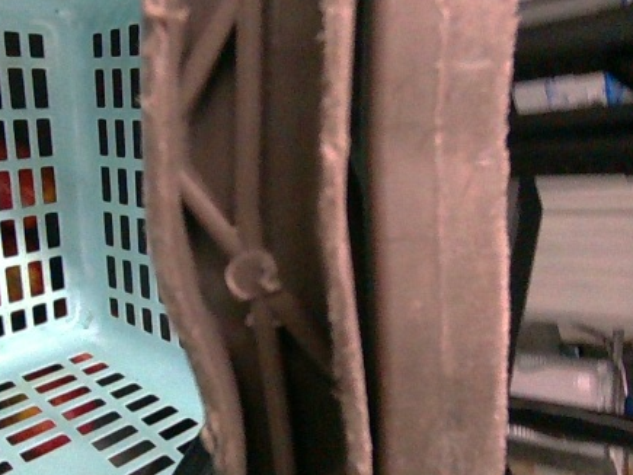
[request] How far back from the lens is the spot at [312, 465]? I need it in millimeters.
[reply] It's about 78 mm away.
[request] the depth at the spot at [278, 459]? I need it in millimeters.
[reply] It's roughly 75 mm from the lens.
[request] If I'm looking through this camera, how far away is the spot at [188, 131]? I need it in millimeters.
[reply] About 75 mm.
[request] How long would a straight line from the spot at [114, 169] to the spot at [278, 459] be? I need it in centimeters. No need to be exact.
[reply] About 27 cm.
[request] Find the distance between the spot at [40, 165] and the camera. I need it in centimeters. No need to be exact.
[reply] Approximately 31 cm.
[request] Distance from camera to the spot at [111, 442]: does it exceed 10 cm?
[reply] yep
